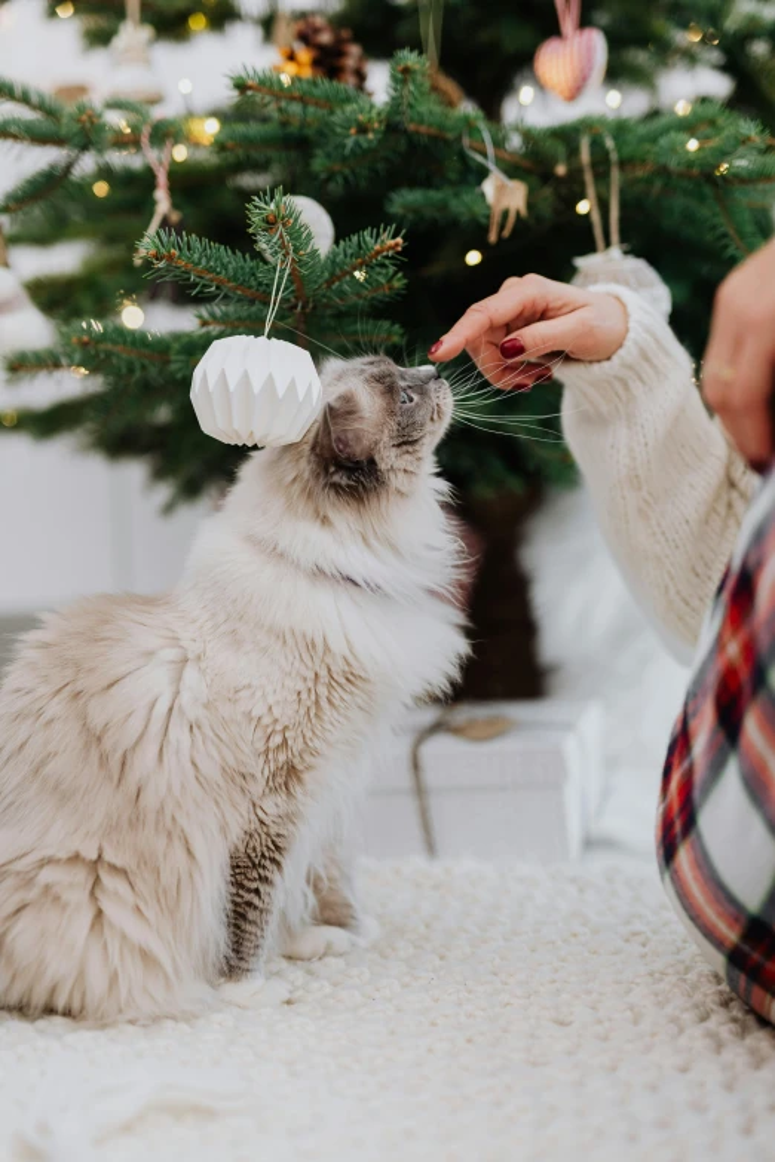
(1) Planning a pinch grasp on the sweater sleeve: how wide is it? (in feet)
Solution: 0.4ft.
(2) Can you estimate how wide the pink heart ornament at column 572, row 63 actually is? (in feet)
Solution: 0.2ft.
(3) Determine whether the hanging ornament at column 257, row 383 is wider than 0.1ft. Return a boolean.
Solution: True
